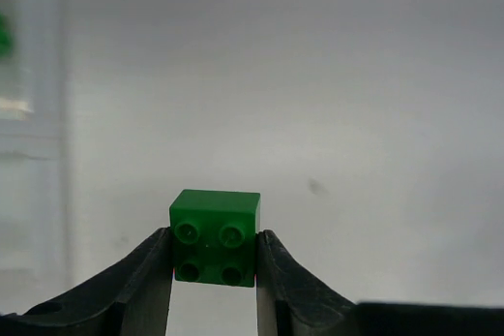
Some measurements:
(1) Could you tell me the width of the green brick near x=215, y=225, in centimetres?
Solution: ~2.9 centimetres
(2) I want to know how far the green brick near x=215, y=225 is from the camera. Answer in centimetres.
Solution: ~13.6 centimetres
